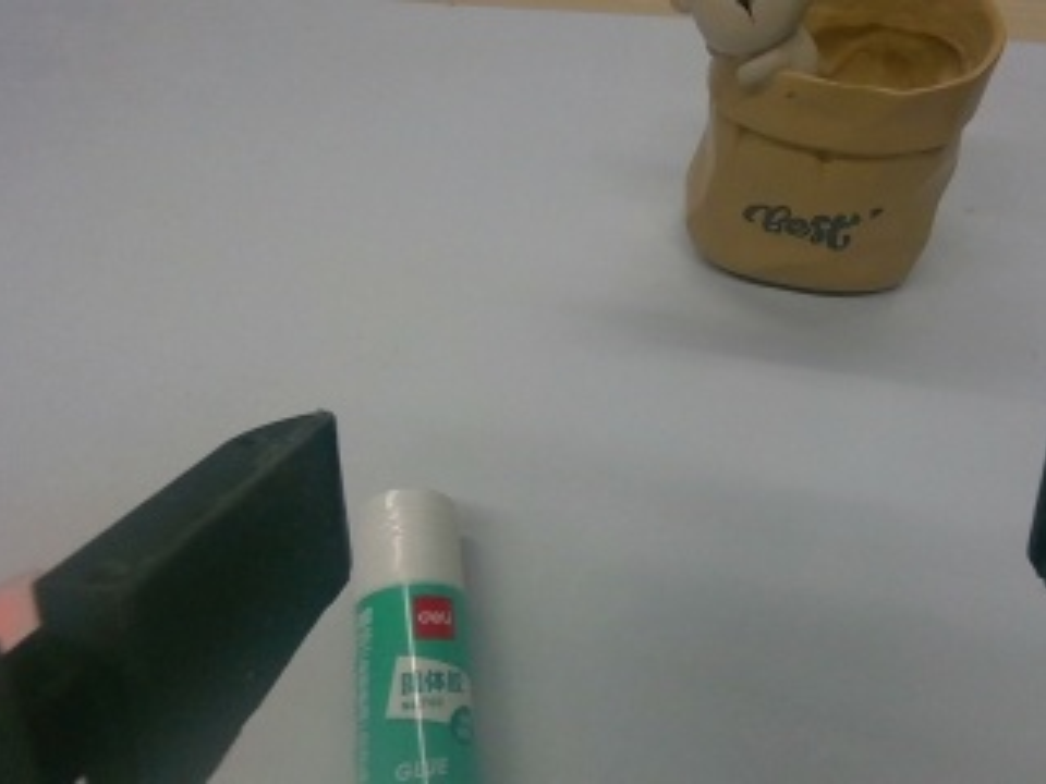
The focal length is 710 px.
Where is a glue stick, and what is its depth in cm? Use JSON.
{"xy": [413, 651], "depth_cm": 15.0}
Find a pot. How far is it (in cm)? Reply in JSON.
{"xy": [835, 148], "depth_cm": 19.1}
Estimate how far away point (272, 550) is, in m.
0.073
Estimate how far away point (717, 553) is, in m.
0.186
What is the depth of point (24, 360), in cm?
24.7
